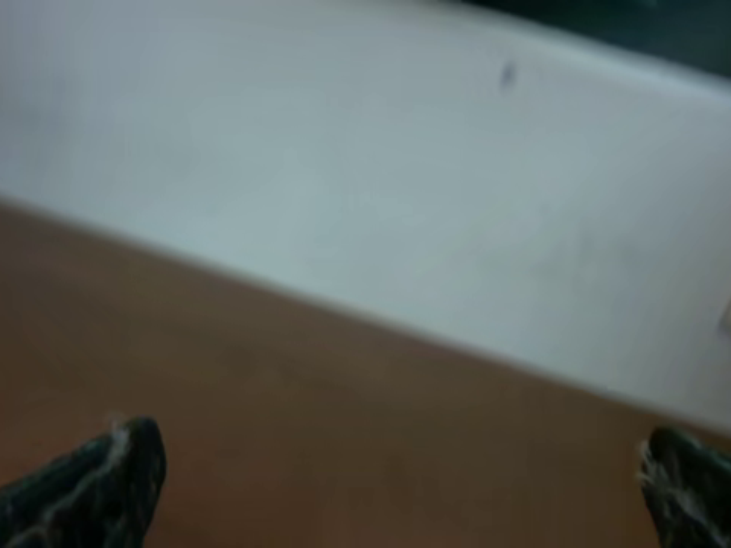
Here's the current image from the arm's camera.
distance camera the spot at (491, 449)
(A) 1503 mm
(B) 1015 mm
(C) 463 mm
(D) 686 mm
(C)
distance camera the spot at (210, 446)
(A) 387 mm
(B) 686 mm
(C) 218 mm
(A)
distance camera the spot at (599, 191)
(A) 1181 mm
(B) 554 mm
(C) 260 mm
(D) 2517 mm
(B)
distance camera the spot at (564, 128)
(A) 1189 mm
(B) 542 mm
(B)
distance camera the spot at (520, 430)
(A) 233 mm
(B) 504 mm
(B)
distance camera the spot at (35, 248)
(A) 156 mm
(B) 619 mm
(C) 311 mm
(B)
